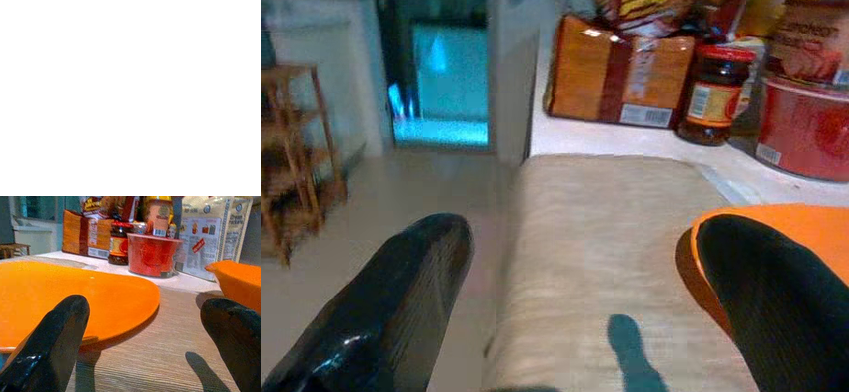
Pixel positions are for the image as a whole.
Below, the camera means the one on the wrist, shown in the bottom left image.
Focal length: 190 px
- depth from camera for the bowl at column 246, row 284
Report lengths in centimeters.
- 16.0 cm.
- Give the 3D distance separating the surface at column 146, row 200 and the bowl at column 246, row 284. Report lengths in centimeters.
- 42.0 cm.
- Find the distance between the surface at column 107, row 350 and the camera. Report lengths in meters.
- 0.143 m.
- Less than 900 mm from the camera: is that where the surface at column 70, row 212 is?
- Yep.
